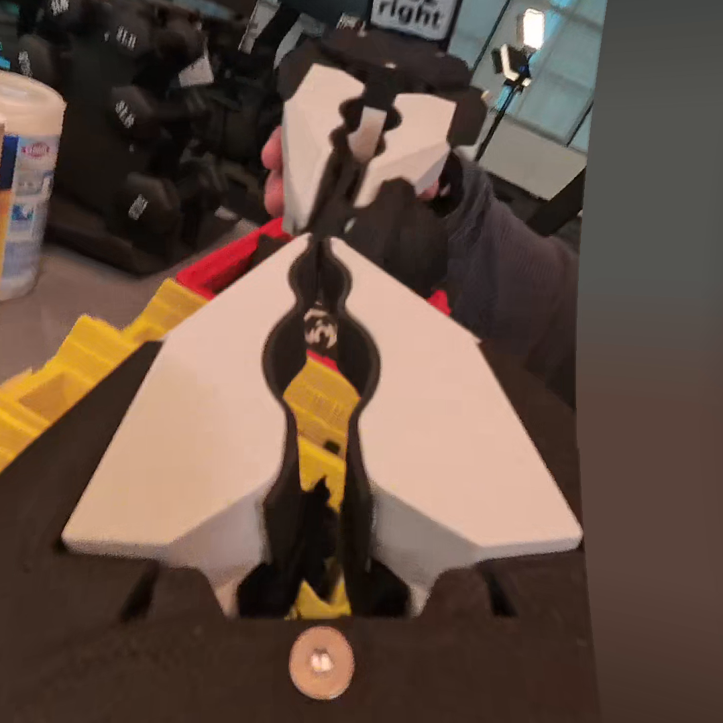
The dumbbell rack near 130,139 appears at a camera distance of 24.5 inches.
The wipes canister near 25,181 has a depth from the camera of 18.2 inches.
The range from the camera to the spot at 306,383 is 20.4 inches.
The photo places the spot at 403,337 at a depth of 3.9 inches.
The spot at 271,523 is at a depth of 2.8 inches.
